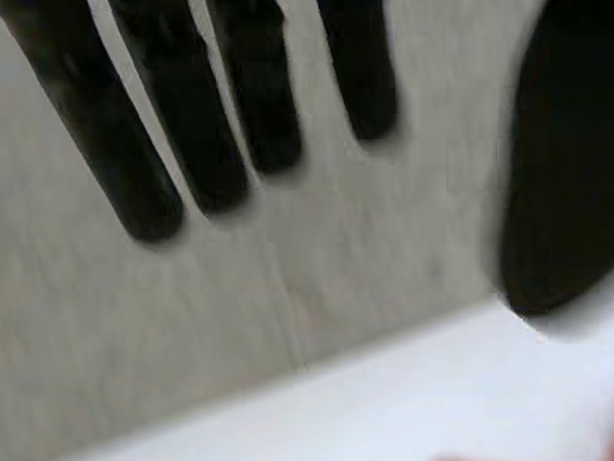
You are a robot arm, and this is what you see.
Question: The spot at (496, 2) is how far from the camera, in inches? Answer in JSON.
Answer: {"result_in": 33.4}

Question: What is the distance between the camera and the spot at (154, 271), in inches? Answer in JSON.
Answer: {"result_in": 28.6}

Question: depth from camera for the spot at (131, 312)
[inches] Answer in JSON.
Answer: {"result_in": 28.4}

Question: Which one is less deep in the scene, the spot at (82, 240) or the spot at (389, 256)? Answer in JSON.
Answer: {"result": "spot at (82, 240)"}

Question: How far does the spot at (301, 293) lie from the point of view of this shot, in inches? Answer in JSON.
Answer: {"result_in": 30.8}

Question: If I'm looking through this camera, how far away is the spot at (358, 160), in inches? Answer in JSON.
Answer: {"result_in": 31.3}

